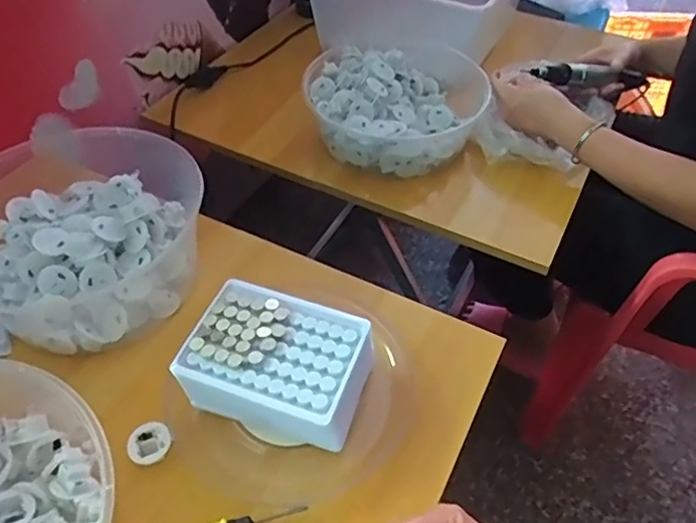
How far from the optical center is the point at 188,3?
82.9 cm

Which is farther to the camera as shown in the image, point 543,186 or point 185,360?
point 543,186

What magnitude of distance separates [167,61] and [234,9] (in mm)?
163

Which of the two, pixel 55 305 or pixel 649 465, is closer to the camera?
pixel 55 305

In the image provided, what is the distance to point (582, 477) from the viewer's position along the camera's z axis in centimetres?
101.5

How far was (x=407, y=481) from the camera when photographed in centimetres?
44.0

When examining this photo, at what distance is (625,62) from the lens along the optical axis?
80.6 cm

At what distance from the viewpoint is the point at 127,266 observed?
53.2 centimetres

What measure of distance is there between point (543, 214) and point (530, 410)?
0.530 meters

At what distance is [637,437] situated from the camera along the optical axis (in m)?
1.074

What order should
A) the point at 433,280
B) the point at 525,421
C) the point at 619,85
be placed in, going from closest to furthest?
1. the point at 619,85
2. the point at 525,421
3. the point at 433,280

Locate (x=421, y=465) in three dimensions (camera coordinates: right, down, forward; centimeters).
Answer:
(5.9, 16.1, 45.2)

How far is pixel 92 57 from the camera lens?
718mm

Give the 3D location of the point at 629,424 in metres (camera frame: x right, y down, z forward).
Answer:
(0.536, 0.312, 1.088)

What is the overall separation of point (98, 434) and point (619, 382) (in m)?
1.064

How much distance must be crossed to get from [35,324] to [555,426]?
1011 mm

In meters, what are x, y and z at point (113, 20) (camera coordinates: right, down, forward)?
(-0.299, -0.306, 0.726)

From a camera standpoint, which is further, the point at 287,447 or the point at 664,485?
the point at 664,485

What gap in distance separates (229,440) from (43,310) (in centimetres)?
19.8

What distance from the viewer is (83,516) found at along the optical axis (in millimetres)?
393

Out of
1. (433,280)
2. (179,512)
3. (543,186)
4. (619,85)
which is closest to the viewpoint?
(179,512)

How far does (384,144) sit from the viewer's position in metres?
0.674

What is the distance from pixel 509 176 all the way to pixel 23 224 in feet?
1.898
